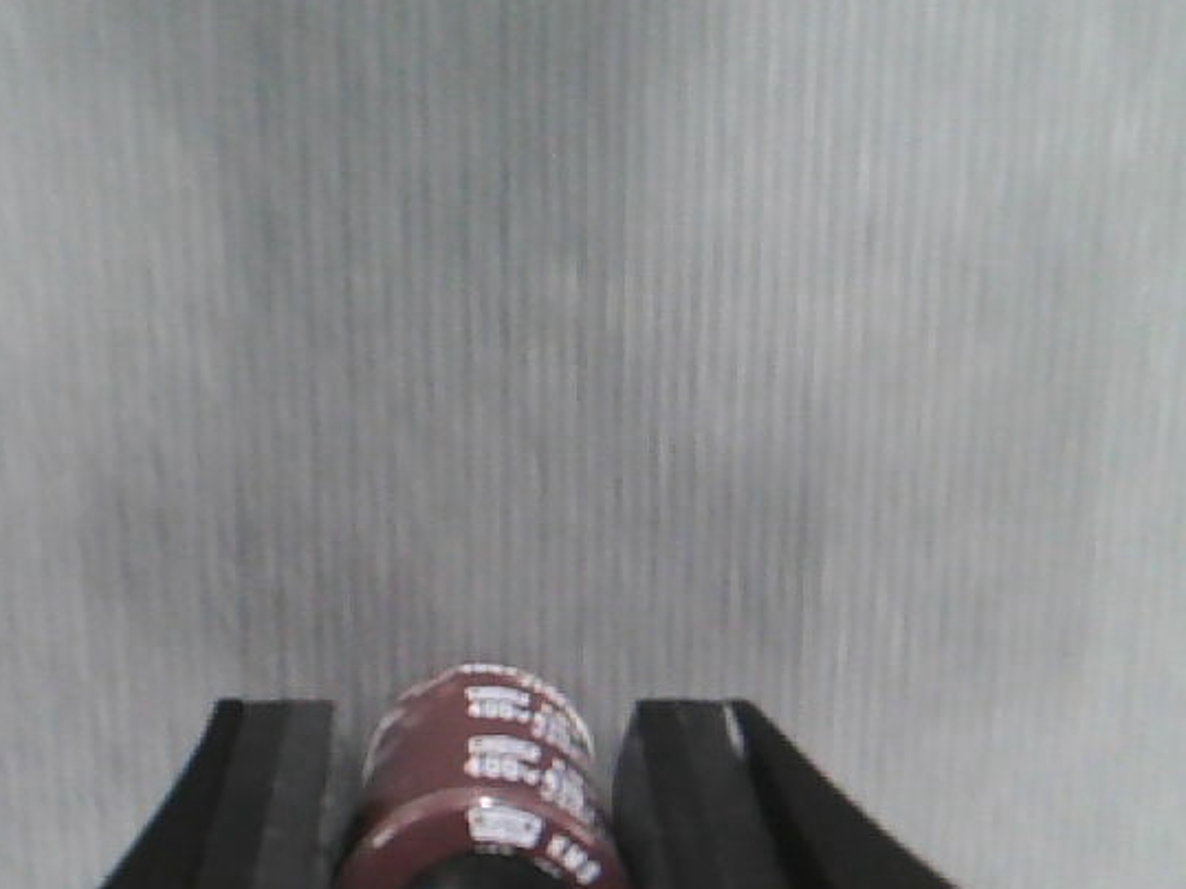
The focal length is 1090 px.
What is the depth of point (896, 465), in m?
0.132
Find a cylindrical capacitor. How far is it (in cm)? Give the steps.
Pixel: (478, 885)
Endpoints: (346, 858), (619, 858)
Size in pixels = 619 - 346 = 273 px
Physical size ≈ 2.4 cm
Distance from the camera = focal length * physical size / size in pixels = 1090 * 2.4 / 273 = 9.6 cm
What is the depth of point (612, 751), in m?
0.136
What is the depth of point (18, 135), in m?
0.122
